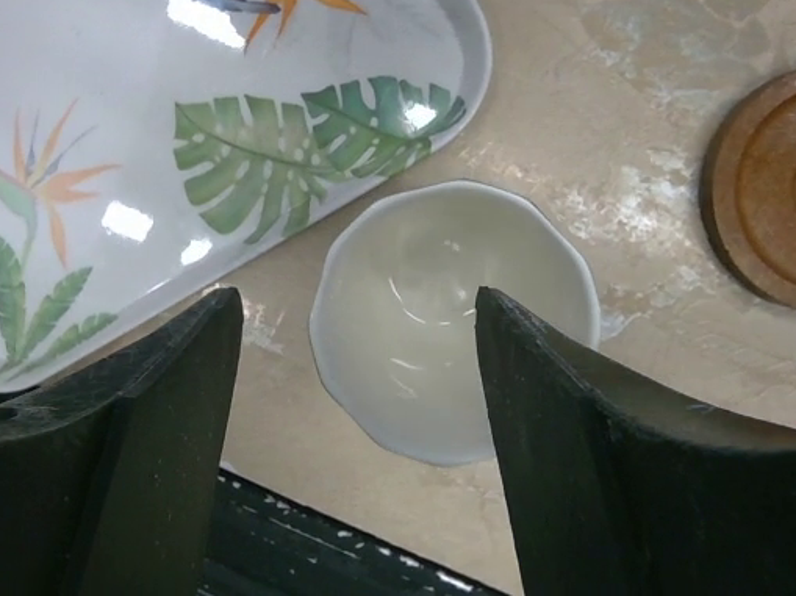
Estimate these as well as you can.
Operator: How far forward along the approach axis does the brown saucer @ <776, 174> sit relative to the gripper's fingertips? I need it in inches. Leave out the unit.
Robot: 4.1
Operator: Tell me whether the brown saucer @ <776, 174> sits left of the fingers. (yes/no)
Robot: no
